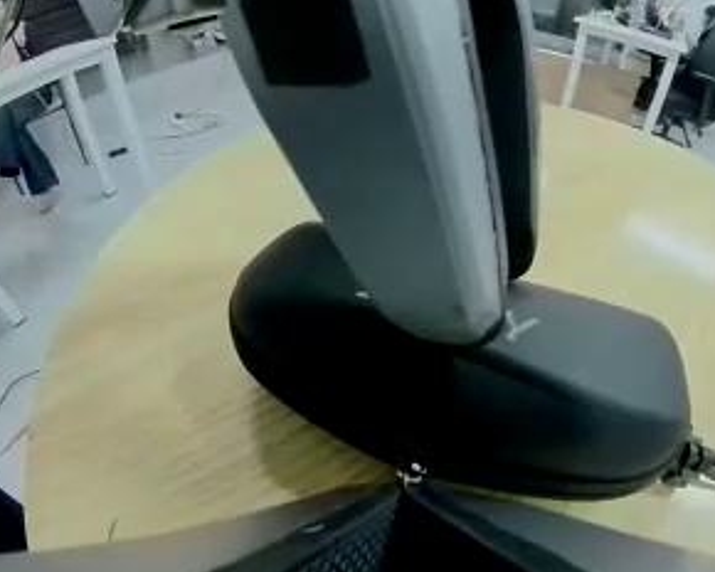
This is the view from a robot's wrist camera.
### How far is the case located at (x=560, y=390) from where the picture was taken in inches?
3.4 inches.

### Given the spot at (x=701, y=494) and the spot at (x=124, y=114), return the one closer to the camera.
The spot at (x=701, y=494).

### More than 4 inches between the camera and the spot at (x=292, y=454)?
Yes.

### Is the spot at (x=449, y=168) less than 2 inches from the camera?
No.

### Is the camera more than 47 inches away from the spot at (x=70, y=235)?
Yes.

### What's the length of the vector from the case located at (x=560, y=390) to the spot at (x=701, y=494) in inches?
3.7 inches.

